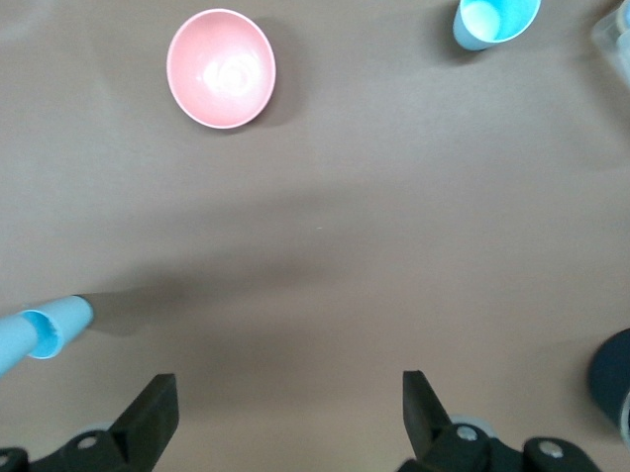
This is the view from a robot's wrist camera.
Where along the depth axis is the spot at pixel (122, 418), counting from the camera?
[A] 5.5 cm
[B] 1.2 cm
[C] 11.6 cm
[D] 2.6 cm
[C] 11.6 cm
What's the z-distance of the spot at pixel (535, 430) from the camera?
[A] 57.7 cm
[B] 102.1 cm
[A] 57.7 cm
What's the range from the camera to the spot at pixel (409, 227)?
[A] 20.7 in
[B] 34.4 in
[A] 20.7 in
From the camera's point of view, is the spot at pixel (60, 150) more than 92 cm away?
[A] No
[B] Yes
[A] No
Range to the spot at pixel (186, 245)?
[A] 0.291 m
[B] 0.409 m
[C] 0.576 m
[C] 0.576 m
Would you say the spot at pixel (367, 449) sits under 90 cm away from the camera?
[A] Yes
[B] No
[A] Yes
